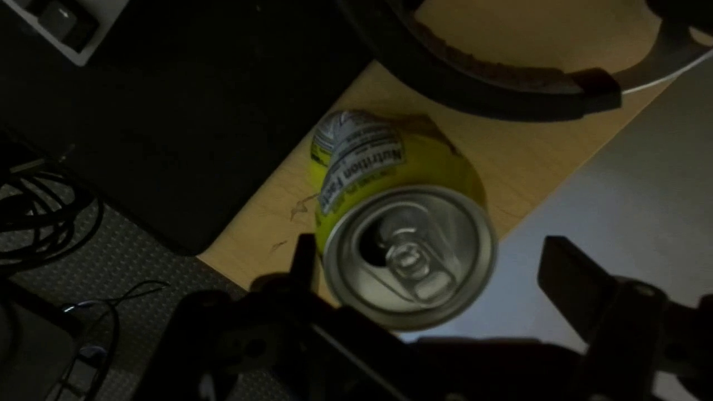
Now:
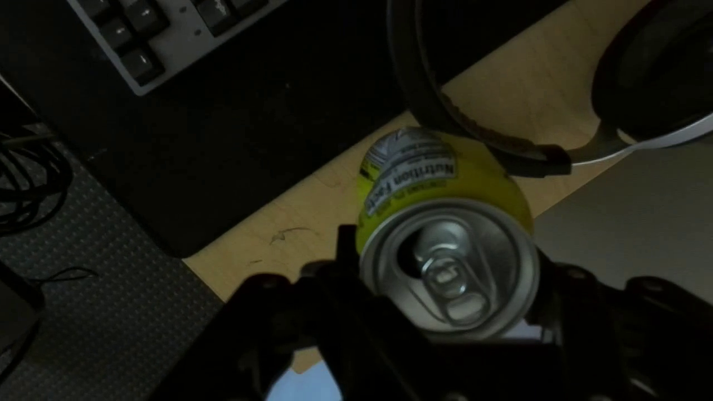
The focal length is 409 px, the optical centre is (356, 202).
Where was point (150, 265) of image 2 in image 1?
hidden
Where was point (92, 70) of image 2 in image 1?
[27, 50]
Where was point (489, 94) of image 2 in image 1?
out of view
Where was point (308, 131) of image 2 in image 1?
[301, 64]
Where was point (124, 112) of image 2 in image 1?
[79, 94]
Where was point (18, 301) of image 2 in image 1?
[54, 330]
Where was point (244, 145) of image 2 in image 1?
[228, 103]
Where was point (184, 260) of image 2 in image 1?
[198, 257]
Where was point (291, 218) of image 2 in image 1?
[307, 182]
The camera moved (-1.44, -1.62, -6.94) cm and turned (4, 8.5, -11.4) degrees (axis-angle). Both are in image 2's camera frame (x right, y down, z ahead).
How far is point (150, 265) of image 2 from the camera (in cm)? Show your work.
Match in image 1: hidden, so can't triangulate
Depth ≈ 114.6 cm
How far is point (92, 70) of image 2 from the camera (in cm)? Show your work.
Match in image 1: (27, 50)
Lens distortion: small
With the camera's turn undone = (27, 50) rotated by (-4, -8.5, 11.4) degrees = (-34, -11)
Shift in x = -34 - 92 = -126 px
Pixels from centre = -34 - 356 = -390 px
Depth = (focal length * move right - pixels from centre * move ahead) / shift = (409 * (-1.44) - (-390) * (-6.94)) / (-126) = (-588.96 - 2706.6) / (-126) = -3295.56 / (-126) = 26.2 cm
